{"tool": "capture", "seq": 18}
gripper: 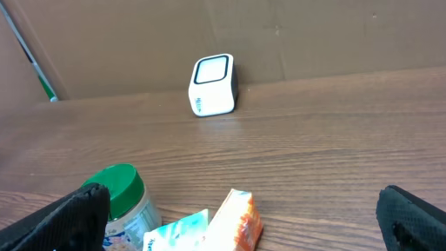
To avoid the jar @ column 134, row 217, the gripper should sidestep right.
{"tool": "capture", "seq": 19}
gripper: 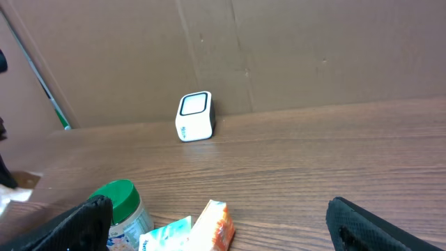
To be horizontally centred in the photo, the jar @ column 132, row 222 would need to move right.
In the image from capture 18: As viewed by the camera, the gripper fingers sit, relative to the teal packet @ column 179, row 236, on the right.
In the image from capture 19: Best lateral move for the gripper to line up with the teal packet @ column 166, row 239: left.
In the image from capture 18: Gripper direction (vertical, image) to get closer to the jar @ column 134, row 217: down.
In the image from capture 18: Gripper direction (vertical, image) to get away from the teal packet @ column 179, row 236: up.
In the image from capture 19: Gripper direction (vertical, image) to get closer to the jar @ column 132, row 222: down.
